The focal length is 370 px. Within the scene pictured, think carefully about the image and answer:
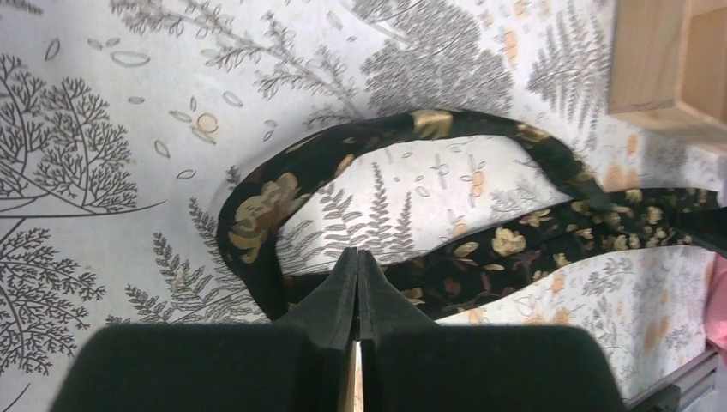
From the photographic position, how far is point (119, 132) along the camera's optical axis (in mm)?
127

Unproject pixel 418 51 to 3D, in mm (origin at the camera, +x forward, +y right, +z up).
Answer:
(199, 29, 86)

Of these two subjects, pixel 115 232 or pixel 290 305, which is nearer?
pixel 115 232

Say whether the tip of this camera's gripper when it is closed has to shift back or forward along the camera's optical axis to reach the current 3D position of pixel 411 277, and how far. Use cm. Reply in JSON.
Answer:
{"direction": "forward", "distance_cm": 5.8}

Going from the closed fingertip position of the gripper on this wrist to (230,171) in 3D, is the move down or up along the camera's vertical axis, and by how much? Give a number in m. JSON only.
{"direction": "up", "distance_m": 0.034}

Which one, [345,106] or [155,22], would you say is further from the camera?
[345,106]

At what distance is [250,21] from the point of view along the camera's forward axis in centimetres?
14.9

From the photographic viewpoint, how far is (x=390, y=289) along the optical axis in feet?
0.329

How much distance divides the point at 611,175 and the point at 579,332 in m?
0.375

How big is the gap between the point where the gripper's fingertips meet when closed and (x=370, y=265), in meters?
0.028

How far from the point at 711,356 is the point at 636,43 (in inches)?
22.52

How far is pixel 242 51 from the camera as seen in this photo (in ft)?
0.484

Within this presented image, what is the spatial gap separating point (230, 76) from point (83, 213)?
7.2 centimetres

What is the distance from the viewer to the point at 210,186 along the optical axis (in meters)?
0.145

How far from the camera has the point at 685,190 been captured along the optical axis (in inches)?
16.49

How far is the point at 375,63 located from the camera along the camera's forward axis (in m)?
0.184

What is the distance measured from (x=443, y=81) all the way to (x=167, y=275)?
0.171m

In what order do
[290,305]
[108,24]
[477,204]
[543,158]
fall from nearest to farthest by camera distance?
[108,24] < [290,305] < [477,204] < [543,158]

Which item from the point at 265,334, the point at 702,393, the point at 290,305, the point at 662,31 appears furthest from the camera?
the point at 702,393

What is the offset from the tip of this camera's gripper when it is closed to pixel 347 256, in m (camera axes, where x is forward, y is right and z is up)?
(-0.015, -0.004, 0.002)

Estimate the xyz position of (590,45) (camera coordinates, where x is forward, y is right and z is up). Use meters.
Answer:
(0.300, 0.185, 0.136)

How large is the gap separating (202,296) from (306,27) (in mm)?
123

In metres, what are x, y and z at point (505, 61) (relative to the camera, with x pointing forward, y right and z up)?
(0.241, 0.092, 0.098)

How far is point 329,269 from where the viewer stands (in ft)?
0.587

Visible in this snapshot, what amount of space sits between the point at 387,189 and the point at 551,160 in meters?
0.147

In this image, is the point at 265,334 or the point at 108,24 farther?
the point at 108,24

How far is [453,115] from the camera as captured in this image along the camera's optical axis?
0.198 meters
